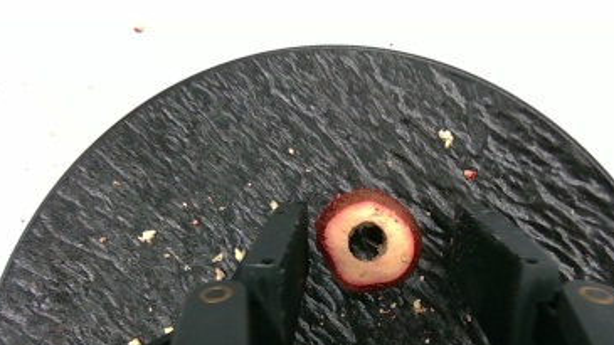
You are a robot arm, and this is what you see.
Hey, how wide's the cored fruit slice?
0.03 m.

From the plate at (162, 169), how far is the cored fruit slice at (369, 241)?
0.07 m.

